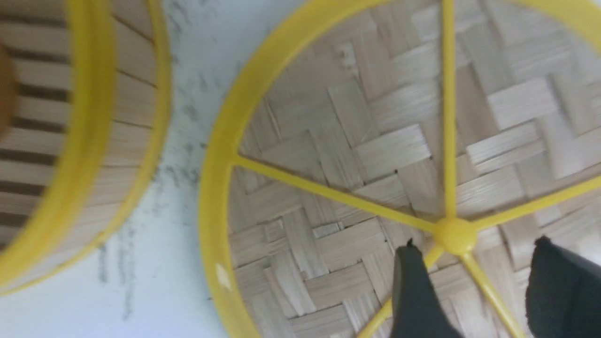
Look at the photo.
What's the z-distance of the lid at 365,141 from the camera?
approx. 7.5 in
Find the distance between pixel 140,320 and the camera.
approx. 8.4 in
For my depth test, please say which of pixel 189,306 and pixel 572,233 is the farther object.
pixel 189,306
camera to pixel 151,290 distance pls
approx. 8.3 in
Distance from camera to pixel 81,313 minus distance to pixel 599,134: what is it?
approx. 1.3 in
